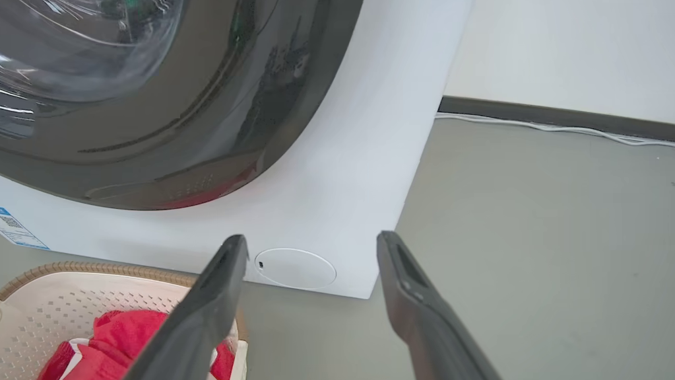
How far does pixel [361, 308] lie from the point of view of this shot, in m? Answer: 0.470m
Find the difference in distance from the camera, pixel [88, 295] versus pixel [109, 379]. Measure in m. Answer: 0.066m
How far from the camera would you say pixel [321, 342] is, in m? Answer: 0.435m
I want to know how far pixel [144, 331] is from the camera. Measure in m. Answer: 0.347m
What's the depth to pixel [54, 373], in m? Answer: 0.340m
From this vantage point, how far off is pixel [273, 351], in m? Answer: 0.419m
